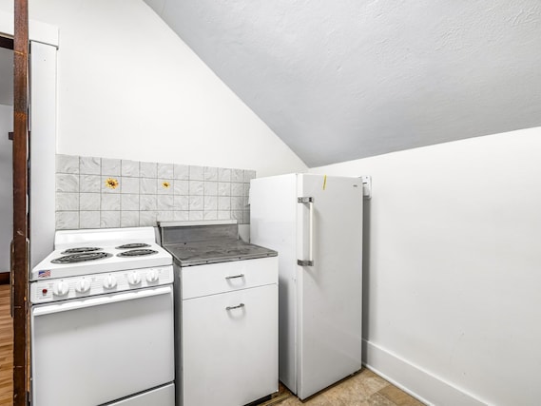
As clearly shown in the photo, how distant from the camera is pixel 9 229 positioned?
142 inches

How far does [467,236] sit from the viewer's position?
145cm

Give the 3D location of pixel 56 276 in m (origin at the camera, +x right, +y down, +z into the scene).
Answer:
(-0.88, 0.30, 1.07)

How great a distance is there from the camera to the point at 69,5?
5.27ft

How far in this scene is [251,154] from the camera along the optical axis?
2.27 meters

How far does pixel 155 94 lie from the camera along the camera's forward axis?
188 cm

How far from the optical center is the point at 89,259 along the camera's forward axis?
1.25m

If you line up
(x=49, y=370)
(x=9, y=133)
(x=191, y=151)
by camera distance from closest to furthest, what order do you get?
(x=49, y=370), (x=191, y=151), (x=9, y=133)

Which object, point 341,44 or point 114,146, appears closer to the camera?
point 341,44

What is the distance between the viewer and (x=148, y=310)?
4.12 feet

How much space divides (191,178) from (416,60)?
1.55m

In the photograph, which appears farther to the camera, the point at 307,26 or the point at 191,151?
the point at 191,151

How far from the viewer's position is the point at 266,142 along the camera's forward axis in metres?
2.35

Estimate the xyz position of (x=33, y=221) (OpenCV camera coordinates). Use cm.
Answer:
(-137, 11, 151)

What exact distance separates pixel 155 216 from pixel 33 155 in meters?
0.75

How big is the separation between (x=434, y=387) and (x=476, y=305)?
22.3 inches

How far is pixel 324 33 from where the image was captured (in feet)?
4.48

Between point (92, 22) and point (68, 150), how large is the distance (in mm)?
842

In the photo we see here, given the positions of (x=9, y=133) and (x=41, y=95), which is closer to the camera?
(x=41, y=95)

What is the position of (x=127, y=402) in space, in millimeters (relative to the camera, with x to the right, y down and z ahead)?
(-656, 919, 1208)

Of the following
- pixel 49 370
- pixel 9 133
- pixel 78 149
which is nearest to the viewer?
pixel 49 370

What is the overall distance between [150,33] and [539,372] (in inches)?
115

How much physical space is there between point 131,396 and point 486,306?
5.90ft
